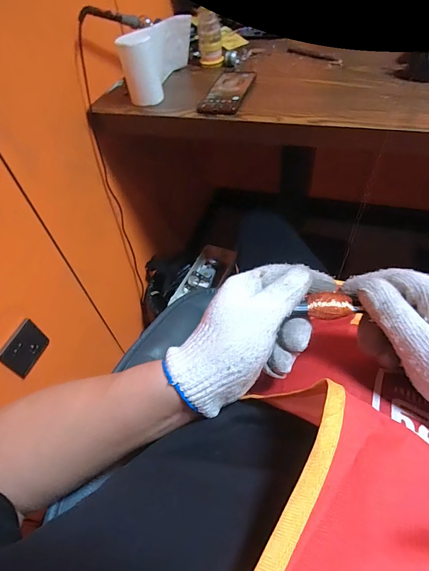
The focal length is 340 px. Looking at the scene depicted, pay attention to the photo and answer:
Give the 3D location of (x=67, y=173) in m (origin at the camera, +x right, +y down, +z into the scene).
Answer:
(-0.270, -0.206, 0.626)

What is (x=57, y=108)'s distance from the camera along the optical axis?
0.573m

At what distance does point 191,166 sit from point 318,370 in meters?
0.796

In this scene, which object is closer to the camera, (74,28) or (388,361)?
(388,361)

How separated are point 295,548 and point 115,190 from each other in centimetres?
75.9

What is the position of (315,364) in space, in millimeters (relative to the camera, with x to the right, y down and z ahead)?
(92, 73, 311)

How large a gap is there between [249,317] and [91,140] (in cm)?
57.3

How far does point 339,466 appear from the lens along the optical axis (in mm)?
174

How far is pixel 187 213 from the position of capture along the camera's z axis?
1.032 m

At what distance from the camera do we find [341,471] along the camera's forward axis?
174mm

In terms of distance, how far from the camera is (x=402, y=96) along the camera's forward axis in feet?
1.865

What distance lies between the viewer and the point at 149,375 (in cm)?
27.3

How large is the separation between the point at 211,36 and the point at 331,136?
1.280 feet

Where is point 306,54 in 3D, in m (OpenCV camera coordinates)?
(0.190, -0.479, 0.704)

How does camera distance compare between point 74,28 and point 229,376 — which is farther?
point 74,28

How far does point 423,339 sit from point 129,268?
780 mm

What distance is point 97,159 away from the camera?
69.3 cm

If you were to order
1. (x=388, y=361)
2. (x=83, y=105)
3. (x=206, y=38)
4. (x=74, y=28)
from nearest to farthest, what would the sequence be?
(x=388, y=361), (x=74, y=28), (x=83, y=105), (x=206, y=38)

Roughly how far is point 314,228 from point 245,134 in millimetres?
337

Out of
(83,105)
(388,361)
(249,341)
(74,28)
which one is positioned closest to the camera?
(249,341)

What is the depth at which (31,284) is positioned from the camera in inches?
24.52

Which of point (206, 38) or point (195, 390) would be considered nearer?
point (195, 390)

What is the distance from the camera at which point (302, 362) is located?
31.4 cm
